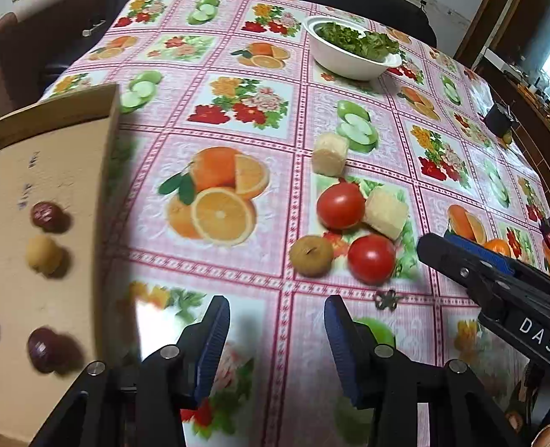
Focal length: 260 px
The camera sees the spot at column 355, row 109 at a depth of eleven inches.
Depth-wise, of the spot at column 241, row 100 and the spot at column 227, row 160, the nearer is the spot at column 227, row 160.
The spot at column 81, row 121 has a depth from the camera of eight inches.
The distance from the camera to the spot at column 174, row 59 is eleven inches.
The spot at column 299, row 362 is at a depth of five inches.
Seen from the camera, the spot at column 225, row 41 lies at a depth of thirteen inches.
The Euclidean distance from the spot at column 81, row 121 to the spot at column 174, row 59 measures six inches.
